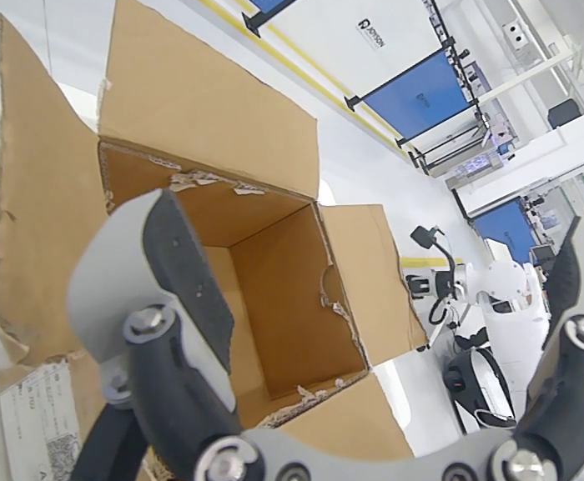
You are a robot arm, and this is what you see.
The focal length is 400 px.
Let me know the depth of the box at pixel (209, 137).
39.8 cm.
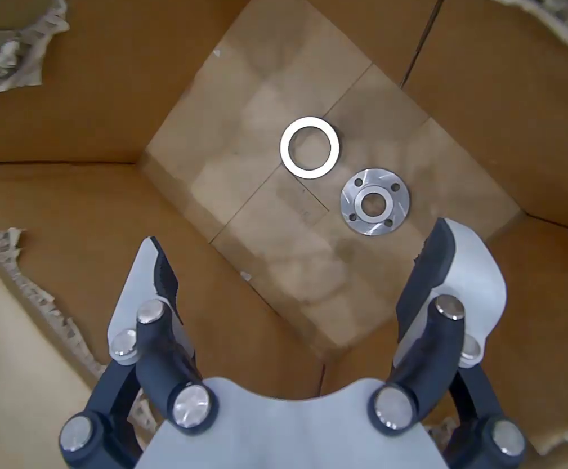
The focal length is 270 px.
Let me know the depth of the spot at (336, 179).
23.5 cm.
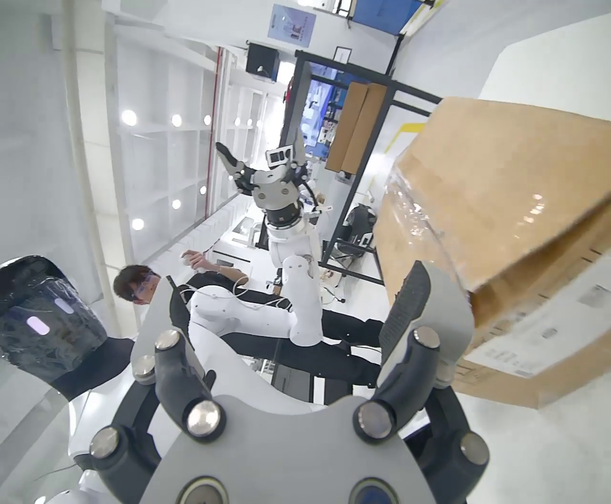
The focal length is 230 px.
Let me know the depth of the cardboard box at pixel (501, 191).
18.1 cm.
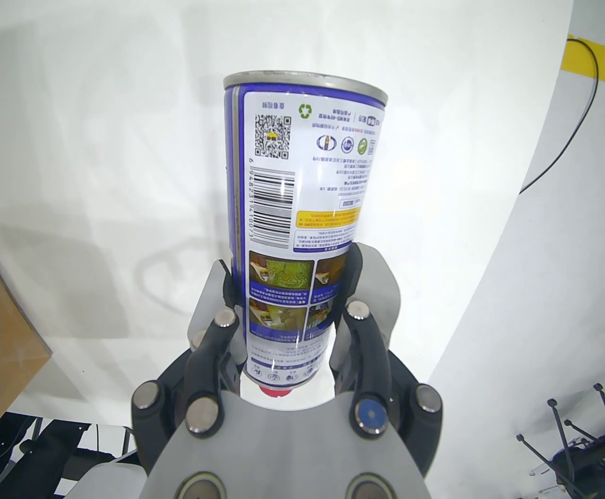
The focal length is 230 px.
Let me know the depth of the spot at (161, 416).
6.2 cm.
